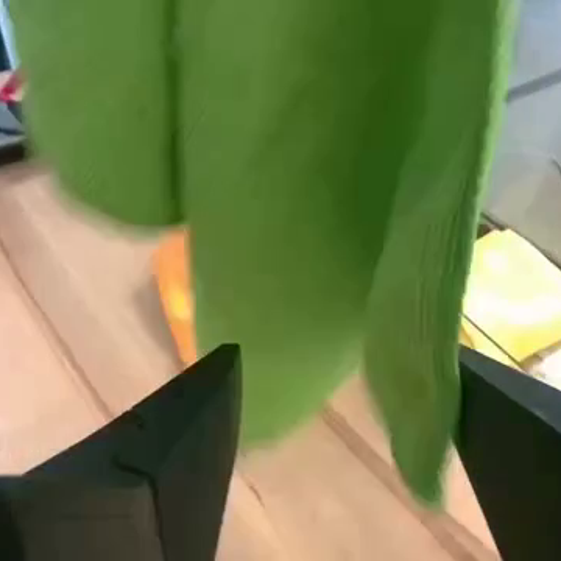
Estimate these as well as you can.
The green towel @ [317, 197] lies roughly 4.1 cm from the fingertips.
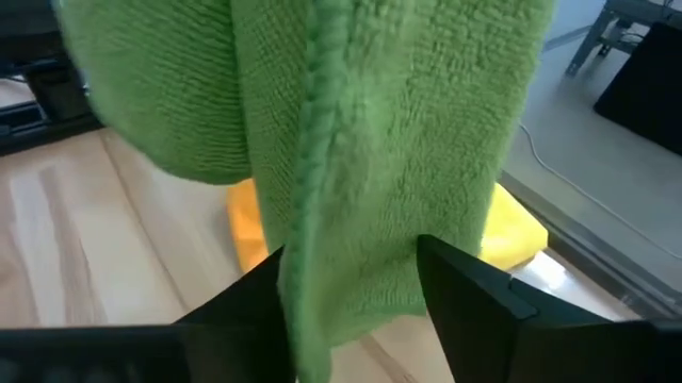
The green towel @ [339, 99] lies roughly 5.6 cm from the fingertips.
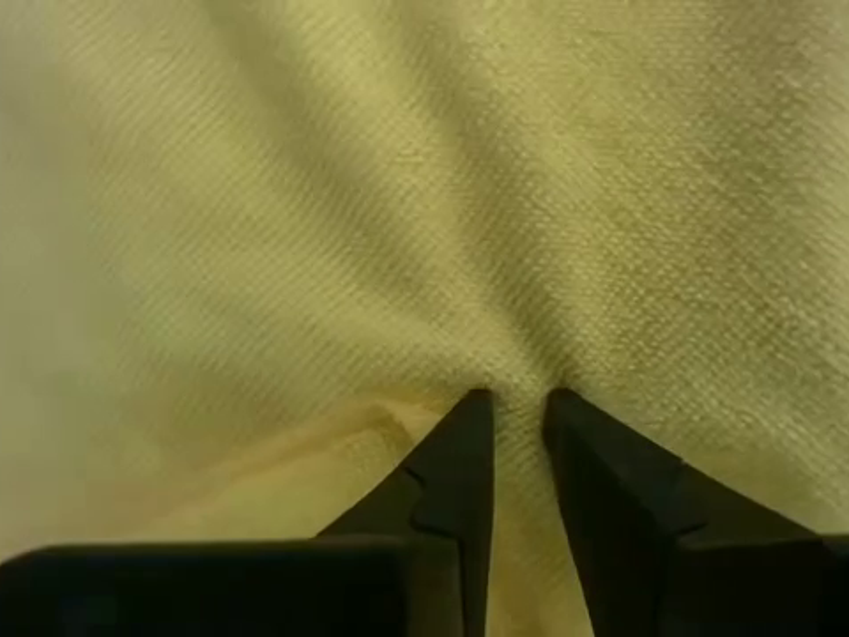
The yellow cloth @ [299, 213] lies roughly 6.1 cm from the fingertips.
